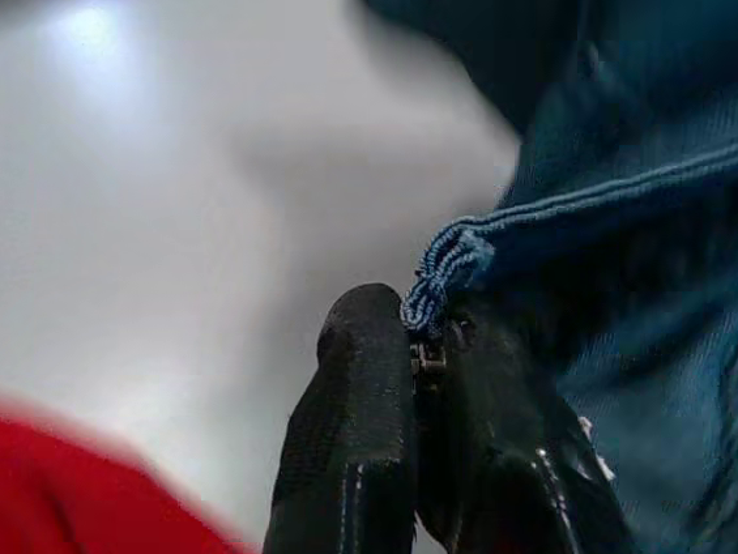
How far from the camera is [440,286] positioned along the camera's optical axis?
8.1cm

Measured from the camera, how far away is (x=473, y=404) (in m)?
0.06

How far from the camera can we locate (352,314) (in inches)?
3.08

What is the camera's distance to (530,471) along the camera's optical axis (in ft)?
0.19

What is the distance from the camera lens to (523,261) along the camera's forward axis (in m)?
0.09

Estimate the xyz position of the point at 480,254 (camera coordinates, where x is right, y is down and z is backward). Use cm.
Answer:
(1.7, -0.3, -8.2)

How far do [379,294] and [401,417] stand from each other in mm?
26

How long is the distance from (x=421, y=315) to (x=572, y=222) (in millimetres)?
29

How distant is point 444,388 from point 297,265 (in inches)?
7.11

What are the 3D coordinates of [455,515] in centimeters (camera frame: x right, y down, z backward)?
(1.0, 2.9, -6.4)

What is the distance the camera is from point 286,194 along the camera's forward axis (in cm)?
27.7

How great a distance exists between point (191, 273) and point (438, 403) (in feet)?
0.64

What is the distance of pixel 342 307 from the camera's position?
0.272ft

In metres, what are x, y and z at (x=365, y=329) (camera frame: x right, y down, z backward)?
(0.000, 0.007, -0.074)

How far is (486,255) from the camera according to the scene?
8.3 centimetres

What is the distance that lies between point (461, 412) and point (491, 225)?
3.2 centimetres

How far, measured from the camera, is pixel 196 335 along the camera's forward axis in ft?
0.73
